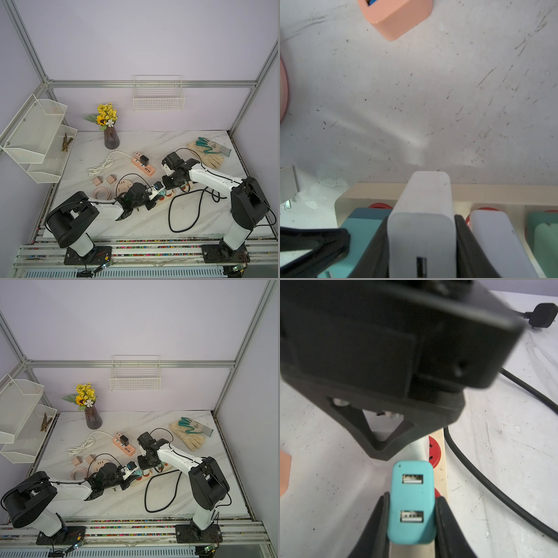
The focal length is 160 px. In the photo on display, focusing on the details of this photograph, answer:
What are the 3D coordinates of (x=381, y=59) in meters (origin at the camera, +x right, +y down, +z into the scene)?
(-0.032, -0.064, 0.134)

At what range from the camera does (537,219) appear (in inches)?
4.42

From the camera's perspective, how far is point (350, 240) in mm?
114

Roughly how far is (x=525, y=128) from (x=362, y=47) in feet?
0.49

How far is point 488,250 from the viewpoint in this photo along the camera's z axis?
8.9 centimetres

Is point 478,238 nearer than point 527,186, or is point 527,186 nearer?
point 478,238

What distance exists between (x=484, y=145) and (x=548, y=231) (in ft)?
0.22

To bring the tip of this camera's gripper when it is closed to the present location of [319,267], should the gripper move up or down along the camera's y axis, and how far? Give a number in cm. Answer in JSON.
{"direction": "down", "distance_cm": 2.4}

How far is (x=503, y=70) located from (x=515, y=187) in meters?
0.09

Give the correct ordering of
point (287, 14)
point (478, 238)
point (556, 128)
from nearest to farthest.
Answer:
point (478, 238), point (556, 128), point (287, 14)

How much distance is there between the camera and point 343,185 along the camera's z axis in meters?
0.17

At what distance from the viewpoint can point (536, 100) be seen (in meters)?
0.12

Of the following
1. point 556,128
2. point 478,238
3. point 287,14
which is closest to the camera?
point 478,238

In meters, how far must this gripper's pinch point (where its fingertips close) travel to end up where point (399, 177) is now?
0.06

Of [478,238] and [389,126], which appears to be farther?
[389,126]

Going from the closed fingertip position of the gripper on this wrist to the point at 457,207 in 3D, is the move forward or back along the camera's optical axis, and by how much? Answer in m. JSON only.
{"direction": "forward", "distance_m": 0.032}

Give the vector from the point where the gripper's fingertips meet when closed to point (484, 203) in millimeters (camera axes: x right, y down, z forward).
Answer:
(50, -1, 29)

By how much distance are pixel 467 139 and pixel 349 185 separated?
0.13 meters

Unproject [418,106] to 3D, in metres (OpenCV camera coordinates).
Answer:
(0.000, -0.027, 0.136)

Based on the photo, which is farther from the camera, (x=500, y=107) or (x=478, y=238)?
(x=500, y=107)

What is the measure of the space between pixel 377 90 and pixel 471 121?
0.285ft

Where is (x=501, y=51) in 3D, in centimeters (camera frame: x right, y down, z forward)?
(6.3, -6.2, 11.6)

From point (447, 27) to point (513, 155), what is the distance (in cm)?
11.0

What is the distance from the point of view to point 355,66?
0.14m

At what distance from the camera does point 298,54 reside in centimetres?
14.9

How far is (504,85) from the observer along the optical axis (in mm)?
120

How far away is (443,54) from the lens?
12.4 centimetres
